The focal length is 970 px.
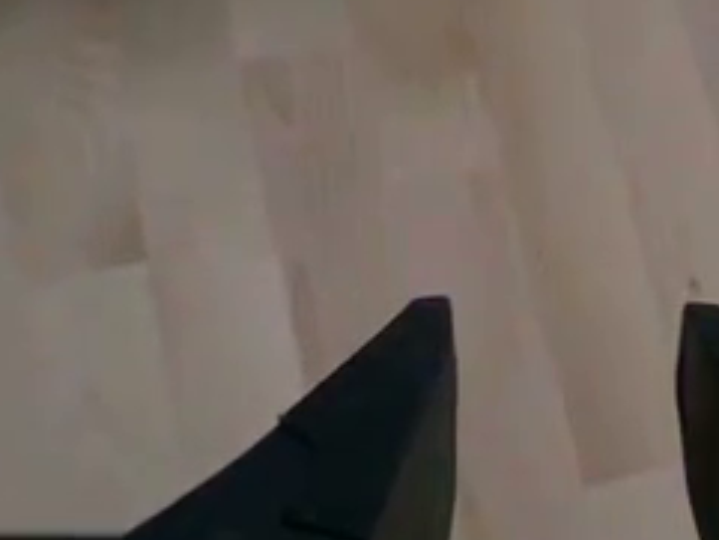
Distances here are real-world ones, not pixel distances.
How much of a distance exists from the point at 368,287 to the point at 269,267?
0.035 meters

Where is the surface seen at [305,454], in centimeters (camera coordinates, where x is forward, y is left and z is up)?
(7.2, 0.4, -1.3)

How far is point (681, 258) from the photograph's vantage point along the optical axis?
1.155ft

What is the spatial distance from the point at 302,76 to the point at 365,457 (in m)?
0.300

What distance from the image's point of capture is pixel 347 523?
0.062 metres

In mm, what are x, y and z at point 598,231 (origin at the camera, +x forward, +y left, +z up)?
(352, -89, 14)

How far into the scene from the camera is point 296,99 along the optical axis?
0.356 metres

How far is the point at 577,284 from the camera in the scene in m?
0.348

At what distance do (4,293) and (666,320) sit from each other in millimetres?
231

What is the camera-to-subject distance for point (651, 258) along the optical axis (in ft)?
1.153

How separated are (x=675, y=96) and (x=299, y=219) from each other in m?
0.153

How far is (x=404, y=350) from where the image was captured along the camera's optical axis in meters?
0.092

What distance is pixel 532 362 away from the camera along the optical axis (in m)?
0.342

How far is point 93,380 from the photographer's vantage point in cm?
33.5

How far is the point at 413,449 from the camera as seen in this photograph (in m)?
0.074

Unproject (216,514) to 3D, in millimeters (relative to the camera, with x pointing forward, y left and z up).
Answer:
(64, 9, -15)

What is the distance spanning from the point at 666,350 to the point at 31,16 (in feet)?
0.855

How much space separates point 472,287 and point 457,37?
0.318ft
